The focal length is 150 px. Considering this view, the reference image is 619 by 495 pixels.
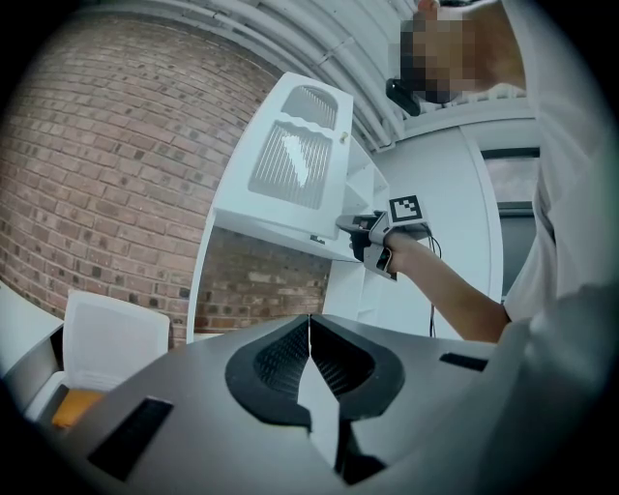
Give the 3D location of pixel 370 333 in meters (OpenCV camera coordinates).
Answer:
(0.037, 0.052, 0.074)

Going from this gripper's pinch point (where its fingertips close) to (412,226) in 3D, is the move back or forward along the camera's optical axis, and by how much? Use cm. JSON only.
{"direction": "forward", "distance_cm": 11.2}

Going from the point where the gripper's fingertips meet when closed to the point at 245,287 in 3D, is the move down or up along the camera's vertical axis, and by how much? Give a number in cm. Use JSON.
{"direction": "down", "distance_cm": 14.9}

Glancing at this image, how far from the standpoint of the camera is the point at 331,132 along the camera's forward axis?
0.380m

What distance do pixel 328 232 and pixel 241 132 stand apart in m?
0.699

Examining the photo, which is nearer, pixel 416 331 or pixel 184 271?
pixel 184 271

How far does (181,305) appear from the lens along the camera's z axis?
0.448 m

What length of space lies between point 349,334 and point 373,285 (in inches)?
38.37

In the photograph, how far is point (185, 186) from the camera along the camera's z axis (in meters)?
0.456

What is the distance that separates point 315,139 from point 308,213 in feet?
0.745

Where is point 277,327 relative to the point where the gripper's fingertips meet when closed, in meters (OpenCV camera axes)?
(-0.028, 0.001, -0.024)

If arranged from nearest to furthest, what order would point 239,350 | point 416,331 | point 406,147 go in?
1. point 239,350
2. point 416,331
3. point 406,147

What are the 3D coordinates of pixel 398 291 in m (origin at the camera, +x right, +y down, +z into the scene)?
(0.720, 0.378, 1.025)

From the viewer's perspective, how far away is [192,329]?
251 mm

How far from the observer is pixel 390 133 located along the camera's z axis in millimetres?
1201

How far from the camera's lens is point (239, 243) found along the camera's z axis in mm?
615

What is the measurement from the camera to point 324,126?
0.376 metres

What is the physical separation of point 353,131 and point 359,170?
0.825m

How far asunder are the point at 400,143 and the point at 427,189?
0.747 metres

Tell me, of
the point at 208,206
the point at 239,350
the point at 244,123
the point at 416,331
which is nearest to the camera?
the point at 239,350

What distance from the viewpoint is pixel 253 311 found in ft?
2.157

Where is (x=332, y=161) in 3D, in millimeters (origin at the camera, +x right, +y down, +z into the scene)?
(66, -229, 371)

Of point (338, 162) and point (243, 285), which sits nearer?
point (338, 162)

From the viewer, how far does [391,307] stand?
1027mm

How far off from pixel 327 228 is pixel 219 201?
0.251 meters

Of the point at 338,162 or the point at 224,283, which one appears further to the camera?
the point at 224,283

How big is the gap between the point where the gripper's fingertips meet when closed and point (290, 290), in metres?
0.738
